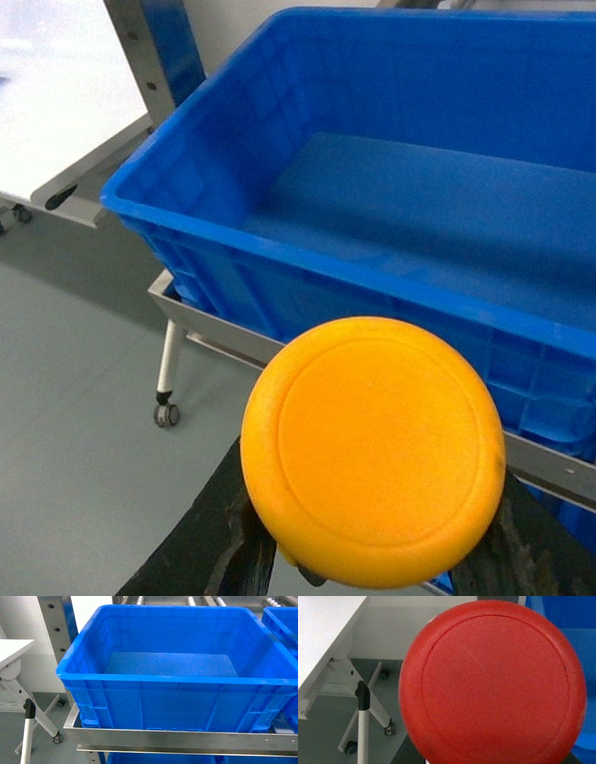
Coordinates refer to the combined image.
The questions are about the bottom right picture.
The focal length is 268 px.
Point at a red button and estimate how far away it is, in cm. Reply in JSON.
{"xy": [493, 694], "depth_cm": 6.1}
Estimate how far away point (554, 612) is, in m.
0.511
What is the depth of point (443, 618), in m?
0.065
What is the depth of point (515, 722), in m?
0.061
